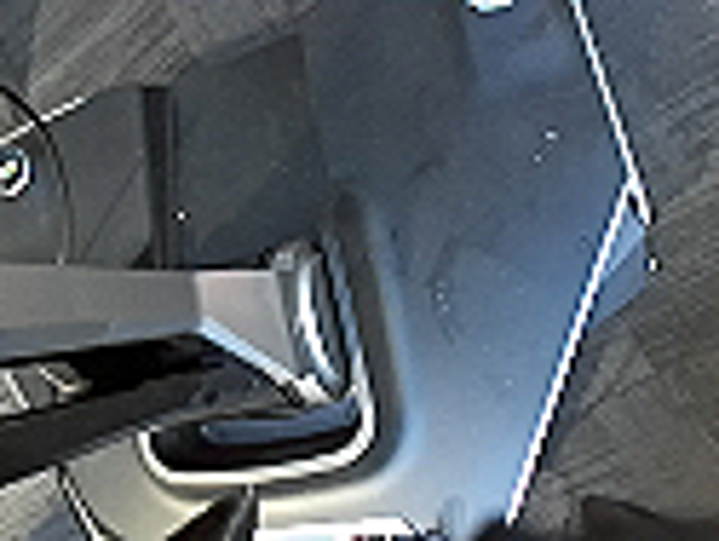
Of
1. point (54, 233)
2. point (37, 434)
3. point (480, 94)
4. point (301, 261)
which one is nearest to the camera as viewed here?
point (37, 434)

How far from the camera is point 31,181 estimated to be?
555mm

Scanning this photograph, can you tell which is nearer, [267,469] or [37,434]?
[37,434]

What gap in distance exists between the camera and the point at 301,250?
378mm

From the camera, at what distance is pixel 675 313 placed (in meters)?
0.571

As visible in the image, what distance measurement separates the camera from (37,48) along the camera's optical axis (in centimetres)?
78.0

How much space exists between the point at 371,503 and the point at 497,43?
38.9 cm

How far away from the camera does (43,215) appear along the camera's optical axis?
1.784 feet

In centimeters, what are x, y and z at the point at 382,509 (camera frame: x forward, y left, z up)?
(39.0, -1.8, -18.6)

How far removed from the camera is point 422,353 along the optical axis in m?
0.401

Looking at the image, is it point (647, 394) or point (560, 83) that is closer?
point (560, 83)

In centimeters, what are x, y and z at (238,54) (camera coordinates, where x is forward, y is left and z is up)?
(55.9, 13.6, 24.2)

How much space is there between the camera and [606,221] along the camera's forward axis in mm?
381

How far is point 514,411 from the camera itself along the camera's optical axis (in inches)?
14.84

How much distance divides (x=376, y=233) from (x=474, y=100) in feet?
0.448

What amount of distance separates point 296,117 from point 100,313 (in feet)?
1.162

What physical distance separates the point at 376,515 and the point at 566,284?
22.9 cm

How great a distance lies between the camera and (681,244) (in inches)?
22.31

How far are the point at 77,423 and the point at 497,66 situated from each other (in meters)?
0.396

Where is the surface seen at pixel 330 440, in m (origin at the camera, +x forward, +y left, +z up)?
(0.422, 0.025, -0.143)

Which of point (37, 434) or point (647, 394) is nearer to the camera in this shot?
point (37, 434)

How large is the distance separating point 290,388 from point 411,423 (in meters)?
0.106

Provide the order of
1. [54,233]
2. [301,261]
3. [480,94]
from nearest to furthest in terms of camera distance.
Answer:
[301,261], [480,94], [54,233]
